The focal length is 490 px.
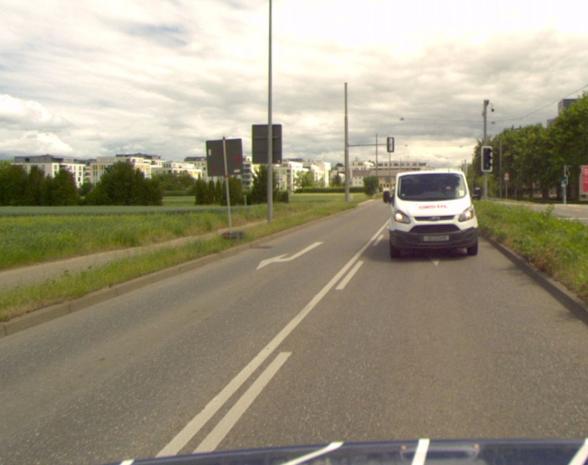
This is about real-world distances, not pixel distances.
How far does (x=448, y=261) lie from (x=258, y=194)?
48.0 meters

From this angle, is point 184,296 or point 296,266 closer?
point 184,296

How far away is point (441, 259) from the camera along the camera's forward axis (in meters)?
11.0

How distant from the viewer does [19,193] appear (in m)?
67.2

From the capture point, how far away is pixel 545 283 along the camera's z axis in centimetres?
712

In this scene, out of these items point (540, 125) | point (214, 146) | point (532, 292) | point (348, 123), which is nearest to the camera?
point (532, 292)

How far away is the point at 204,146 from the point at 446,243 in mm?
7388

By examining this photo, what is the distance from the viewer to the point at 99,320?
779cm

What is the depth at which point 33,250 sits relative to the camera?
19744 mm

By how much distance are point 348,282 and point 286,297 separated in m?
1.36

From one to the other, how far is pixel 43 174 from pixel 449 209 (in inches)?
2550

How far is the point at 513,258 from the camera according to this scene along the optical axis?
31.5 feet

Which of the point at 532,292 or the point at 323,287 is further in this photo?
the point at 323,287

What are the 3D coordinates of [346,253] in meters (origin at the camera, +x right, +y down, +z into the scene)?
(1.47, 0.55, 12.92)

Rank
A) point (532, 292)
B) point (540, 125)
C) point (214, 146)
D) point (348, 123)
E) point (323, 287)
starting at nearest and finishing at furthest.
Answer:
point (532, 292) < point (323, 287) < point (214, 146) < point (348, 123) < point (540, 125)

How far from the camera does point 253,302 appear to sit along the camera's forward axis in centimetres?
805

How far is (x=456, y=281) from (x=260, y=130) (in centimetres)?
1363

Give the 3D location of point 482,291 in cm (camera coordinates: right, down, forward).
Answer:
(307, 97, 757)

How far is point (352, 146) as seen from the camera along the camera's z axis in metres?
43.4

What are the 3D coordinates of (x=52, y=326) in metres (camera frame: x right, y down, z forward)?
(-2.83, 1.13, 7.35)

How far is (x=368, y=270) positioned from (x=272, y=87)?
12.2m

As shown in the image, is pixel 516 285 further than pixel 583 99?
No

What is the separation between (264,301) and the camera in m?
8.11
